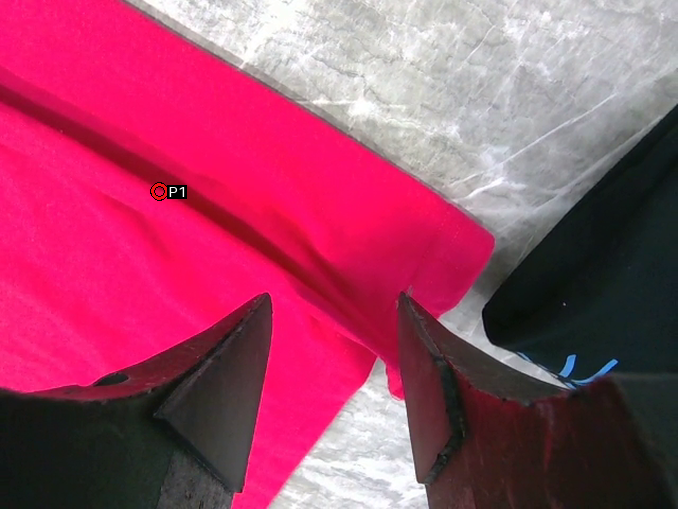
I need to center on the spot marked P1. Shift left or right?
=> left
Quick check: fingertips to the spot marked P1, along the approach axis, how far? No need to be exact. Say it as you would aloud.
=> five centimetres
